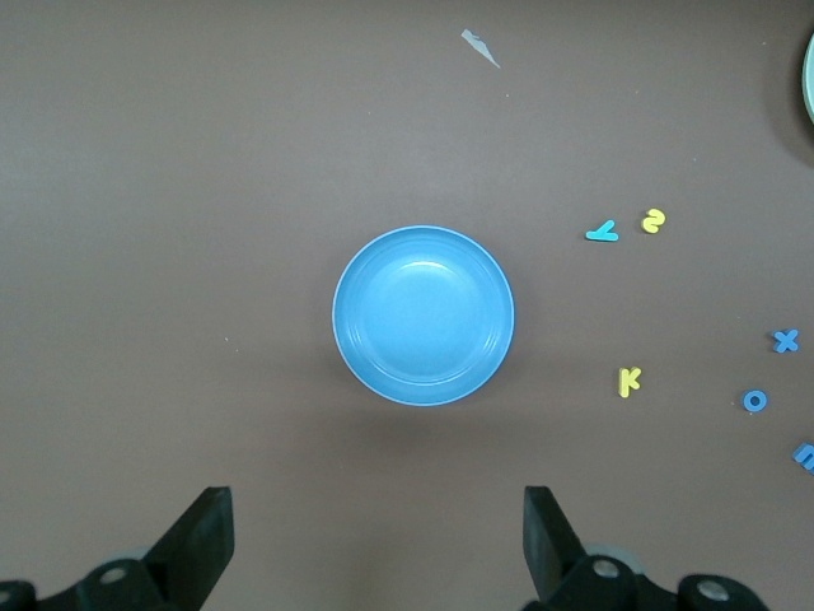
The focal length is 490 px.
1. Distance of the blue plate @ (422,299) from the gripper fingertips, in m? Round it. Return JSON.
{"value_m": 0.39}
